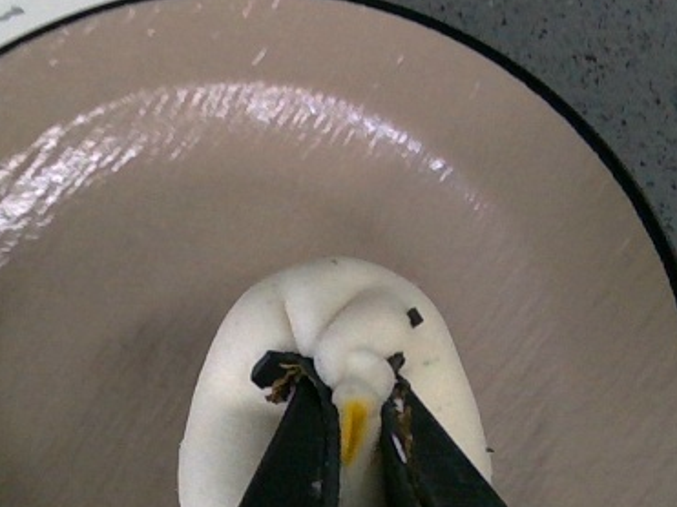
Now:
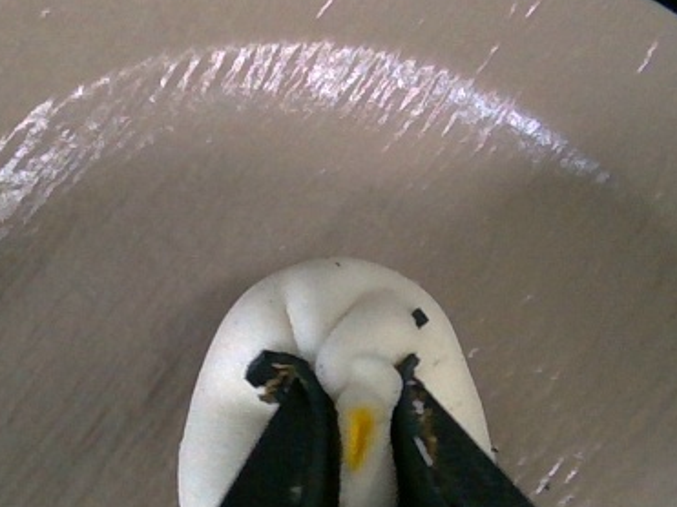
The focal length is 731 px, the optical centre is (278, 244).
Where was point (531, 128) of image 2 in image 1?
[404, 140]
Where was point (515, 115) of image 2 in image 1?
[392, 131]
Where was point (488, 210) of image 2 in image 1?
[375, 197]
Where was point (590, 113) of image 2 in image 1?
[440, 128]
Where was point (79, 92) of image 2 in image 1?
[80, 119]
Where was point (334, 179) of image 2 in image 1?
[268, 179]
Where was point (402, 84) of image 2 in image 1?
[314, 111]
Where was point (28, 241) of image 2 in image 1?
[42, 228]
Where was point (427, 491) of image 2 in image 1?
on the gripper
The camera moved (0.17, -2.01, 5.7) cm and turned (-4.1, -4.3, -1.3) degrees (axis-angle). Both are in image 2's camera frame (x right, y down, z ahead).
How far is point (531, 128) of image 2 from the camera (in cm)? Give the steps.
Same point in image 1: (404, 140)
Lens distortion: small
With the camera's turn undone = (404, 140) rotated by (4.1, 4.3, 1.3) degrees = (466, 87)
Disparity in x = 466 - 531 = -65 px
Pixels from centre = 466 - 278 = 188 px
Depth = (focal length * move right - pixels from centre * move ahead) / disparity = (731 * 0.17 - 188 * 5.7) / (-65) = (124.27 - 1071.6) / (-65) = -947.33 / (-65) = 14.6 cm
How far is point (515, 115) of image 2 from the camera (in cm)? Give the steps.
Same point in image 1: (392, 131)
Lens distortion: small
With the camera's turn undone = (392, 131) rotated by (4.1, 4.3, 1.3) degrees = (454, 78)
Disparity in x = 454 - 515 = -61 px
Pixels from centre = 454 - 278 = 176 px
Depth = (focal length * move right - pixels from centre * move ahead) / disparity = (731 * 0.17 - 176 * 5.7) / (-61) = (124.27 - 1003.2) / (-61) = -878.93 / (-61) = 14.4 cm
